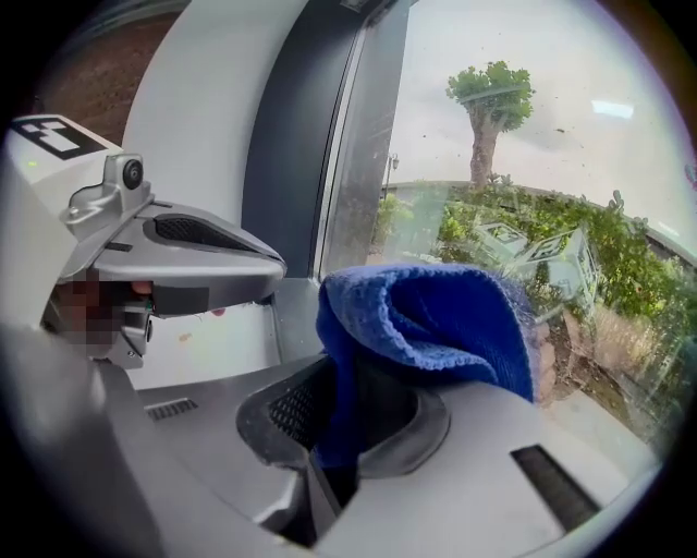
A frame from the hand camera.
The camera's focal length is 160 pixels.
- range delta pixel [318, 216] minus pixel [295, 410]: 19.5 cm
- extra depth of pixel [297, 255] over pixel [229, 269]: 20.7 cm
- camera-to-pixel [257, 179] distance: 20.3 cm
